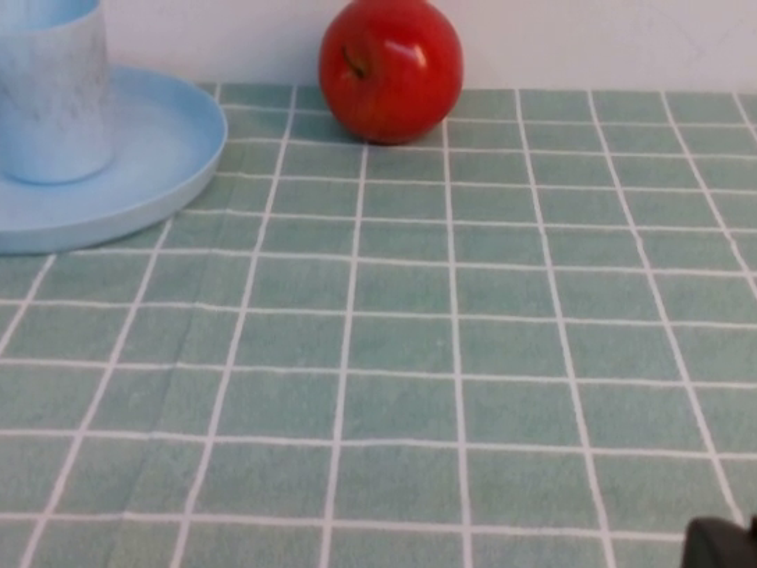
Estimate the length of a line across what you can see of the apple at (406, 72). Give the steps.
Real span ≈ 7.6 cm
Edges: (319, 72), (462, 72)
Apparent span = 462 − 319 = 143 px
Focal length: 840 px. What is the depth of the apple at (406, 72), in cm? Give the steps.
Distance from the camera = focal length × real span ÷ apparent span = 840 × 7.6 ÷ 143 = 44.6 cm
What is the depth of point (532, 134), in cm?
48.0
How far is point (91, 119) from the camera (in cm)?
42.0
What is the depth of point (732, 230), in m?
0.420
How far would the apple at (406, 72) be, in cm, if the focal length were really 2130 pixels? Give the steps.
Distance from the camera = focal length × real span ÷ apparent span = 2130 × 7.6 ÷ 143 = 113.2 cm
